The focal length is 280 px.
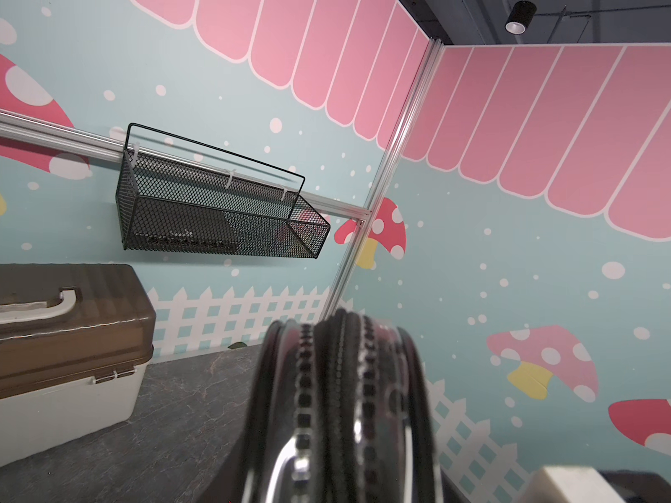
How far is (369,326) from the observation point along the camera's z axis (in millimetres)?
74

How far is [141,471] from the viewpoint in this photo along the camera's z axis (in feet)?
1.477

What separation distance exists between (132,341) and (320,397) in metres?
0.506

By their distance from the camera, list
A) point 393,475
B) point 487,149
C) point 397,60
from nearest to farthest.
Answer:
1. point 393,475
2. point 487,149
3. point 397,60

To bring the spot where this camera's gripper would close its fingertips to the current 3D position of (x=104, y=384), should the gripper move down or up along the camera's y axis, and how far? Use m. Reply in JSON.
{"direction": "down", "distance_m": 0.143}

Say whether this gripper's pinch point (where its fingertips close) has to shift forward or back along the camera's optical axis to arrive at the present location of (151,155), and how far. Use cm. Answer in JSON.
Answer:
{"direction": "forward", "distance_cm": 36.8}

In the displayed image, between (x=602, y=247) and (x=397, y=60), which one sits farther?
(x=397, y=60)

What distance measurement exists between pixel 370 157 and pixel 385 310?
451mm

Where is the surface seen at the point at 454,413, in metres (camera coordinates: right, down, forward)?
(0.301, 0.385, 0.734)

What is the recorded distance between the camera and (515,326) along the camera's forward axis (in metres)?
0.655

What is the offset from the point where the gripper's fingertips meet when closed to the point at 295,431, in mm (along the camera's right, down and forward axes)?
(-6, -14, -39)

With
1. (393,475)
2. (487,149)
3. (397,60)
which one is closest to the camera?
(393,475)

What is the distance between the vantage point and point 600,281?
563 millimetres

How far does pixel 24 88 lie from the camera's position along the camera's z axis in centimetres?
37.4

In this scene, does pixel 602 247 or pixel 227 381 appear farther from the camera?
pixel 227 381

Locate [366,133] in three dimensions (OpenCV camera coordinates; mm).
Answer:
(90, -326, 821)

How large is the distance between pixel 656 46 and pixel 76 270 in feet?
3.588

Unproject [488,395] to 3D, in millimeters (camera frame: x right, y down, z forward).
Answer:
(361, 317, 684)

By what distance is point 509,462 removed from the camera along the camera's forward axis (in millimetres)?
648

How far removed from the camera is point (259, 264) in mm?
767

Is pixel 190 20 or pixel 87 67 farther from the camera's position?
pixel 190 20

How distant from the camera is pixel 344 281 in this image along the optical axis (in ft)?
3.293

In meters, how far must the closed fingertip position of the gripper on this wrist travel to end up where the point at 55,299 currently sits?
0.500

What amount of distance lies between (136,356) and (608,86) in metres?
0.994

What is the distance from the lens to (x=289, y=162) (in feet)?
2.291

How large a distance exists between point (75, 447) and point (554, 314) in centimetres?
90.5

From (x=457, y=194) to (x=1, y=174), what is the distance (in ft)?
2.934
